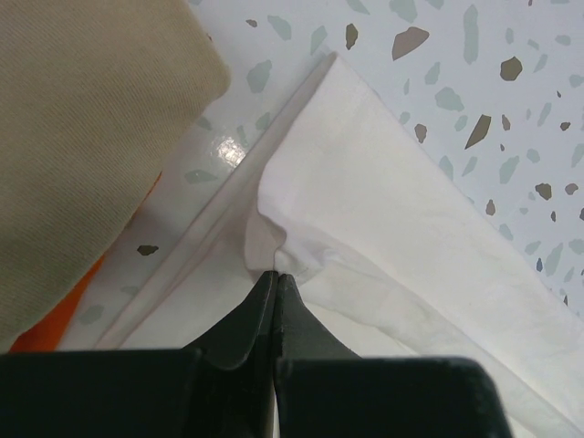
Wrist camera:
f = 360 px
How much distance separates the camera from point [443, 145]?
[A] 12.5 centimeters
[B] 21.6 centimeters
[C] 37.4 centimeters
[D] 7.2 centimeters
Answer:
[B]
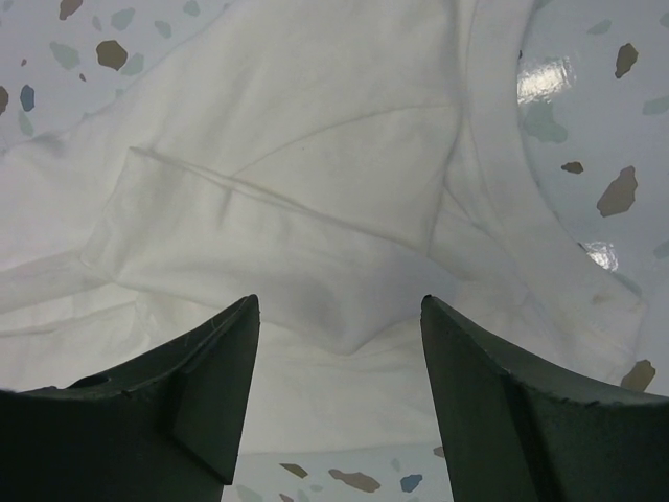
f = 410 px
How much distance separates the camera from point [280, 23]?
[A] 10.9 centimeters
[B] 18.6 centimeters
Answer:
[B]
